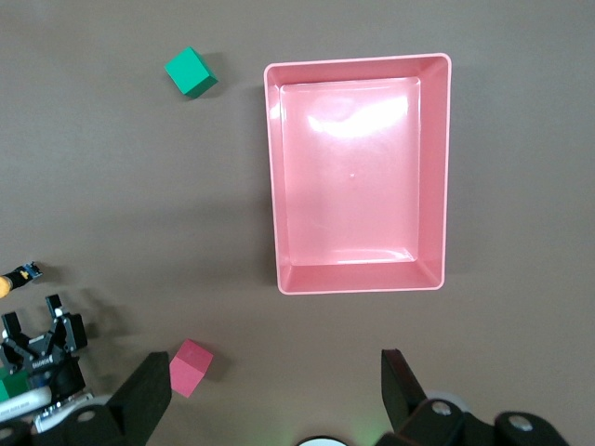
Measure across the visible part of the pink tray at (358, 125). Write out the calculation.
Actual span: about 32.5 cm
Edge pixels: (356, 59), (370, 290)
Span in the image = sqrt((370 - 356)^2 + (290 - 59)^2) = 231 px
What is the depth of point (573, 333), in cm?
62.8
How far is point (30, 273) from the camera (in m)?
0.623
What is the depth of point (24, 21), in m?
0.554
